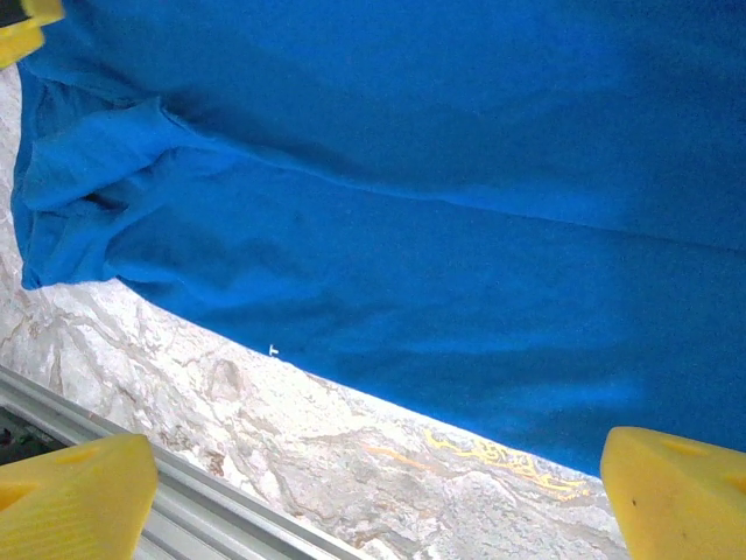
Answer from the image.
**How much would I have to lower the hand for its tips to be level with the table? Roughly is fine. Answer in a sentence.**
The tips are 0.13 meters up.

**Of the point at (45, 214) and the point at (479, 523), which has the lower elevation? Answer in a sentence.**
The point at (479, 523) is lower.

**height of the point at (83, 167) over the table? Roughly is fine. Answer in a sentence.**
It's 0.03 meters up.

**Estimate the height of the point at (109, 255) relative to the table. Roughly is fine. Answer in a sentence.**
It's 0.02 meters up.

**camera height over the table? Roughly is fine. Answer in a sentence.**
It's 0.21 meters up.

